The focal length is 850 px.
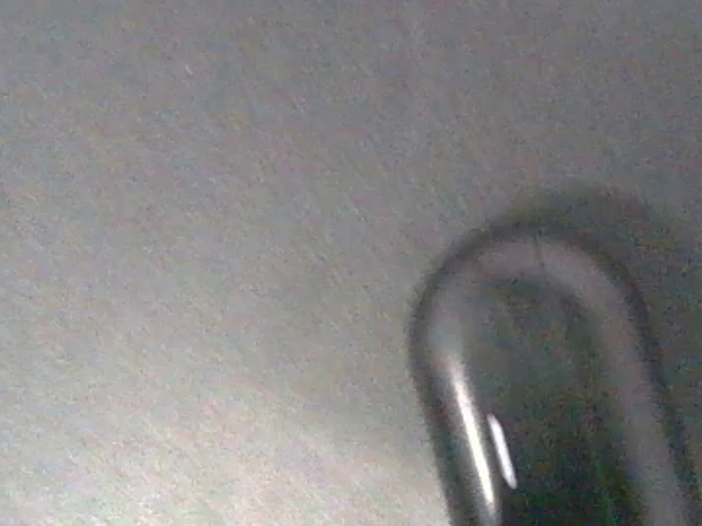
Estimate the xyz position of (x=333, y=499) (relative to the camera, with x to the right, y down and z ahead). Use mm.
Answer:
(-3, 44, 158)

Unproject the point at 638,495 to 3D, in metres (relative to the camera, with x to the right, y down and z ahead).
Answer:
(0.044, 0.036, 0.128)

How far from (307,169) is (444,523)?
0.230 feet

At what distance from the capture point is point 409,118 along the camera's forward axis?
158 millimetres

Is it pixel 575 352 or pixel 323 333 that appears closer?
pixel 575 352

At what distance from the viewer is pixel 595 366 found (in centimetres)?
13.2

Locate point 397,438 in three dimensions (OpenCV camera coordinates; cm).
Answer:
(0.9, 3.2, 15.6)

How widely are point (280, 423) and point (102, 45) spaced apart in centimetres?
8.4

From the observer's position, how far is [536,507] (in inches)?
5.05

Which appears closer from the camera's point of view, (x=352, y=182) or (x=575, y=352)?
(x=575, y=352)

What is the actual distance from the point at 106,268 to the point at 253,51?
0.05 meters

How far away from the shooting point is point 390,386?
0.16 meters

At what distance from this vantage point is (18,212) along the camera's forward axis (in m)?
0.18

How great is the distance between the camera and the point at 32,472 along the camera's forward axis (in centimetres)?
17.2

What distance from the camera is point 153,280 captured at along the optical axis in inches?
6.62

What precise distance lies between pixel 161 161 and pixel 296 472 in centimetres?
6.6

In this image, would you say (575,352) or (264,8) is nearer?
(575,352)

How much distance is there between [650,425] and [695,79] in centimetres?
6.2

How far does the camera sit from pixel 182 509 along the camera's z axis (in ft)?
0.54

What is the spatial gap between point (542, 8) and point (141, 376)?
10.3 centimetres

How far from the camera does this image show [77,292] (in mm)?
172
